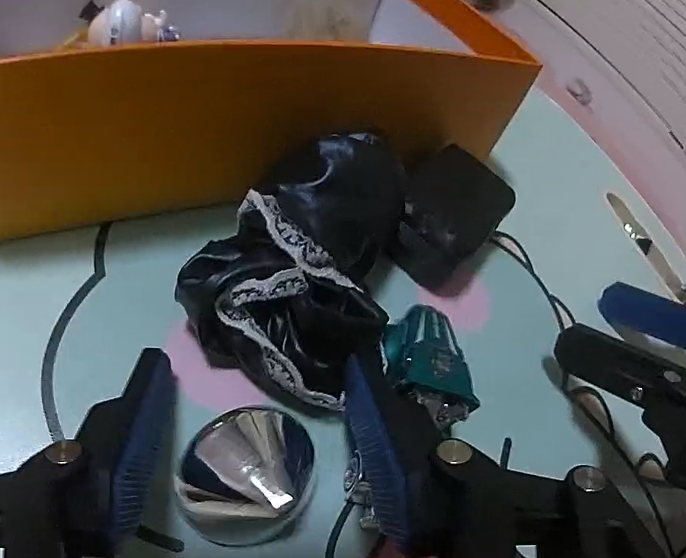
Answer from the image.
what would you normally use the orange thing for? holding or storing things
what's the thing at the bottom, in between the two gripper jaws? a shiny, rounded silver metal object
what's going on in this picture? a gripper with dark jaws is reaching over a pale green tabletop with a shiny silver object, some bunched-up black fabric with lacy trim and a few other small things in front of an orange box.
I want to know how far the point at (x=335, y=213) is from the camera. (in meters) 0.121 meters.
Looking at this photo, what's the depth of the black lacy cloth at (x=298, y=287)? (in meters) 0.116 meters.
